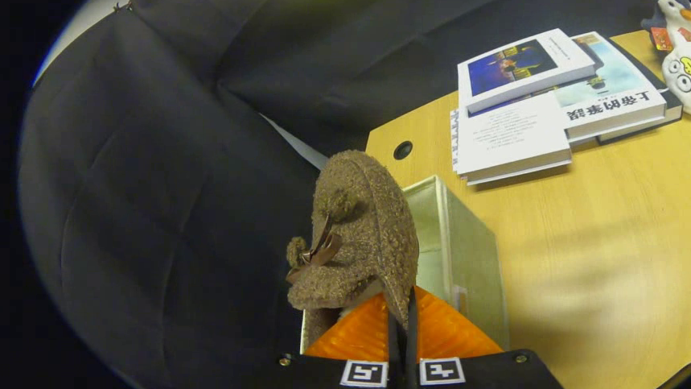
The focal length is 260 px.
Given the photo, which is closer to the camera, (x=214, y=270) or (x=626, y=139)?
(x=626, y=139)

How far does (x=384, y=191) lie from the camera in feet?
0.482

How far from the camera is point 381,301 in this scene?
0.123 meters

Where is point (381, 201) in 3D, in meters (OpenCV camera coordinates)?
(0.019, 0.005, 0.142)

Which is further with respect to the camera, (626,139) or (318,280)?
(626,139)

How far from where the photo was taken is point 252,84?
2.613ft

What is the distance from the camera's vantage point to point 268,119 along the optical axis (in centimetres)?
95.0

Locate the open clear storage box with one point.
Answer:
(461, 250)

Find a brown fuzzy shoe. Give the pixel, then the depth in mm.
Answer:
(355, 242), 140 mm

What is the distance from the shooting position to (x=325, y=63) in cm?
67.3

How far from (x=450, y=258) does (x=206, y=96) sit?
915 millimetres

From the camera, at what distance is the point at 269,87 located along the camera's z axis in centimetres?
79.6

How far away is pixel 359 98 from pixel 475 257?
26.42 inches

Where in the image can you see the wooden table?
(605, 274)

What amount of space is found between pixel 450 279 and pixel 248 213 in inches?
29.24

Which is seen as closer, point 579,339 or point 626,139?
point 579,339

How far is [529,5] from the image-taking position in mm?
331

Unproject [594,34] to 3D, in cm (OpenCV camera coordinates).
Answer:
(43.5, -35.4, 22.6)

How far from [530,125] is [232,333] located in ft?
2.978

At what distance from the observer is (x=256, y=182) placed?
2.801ft

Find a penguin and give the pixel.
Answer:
[673,13]
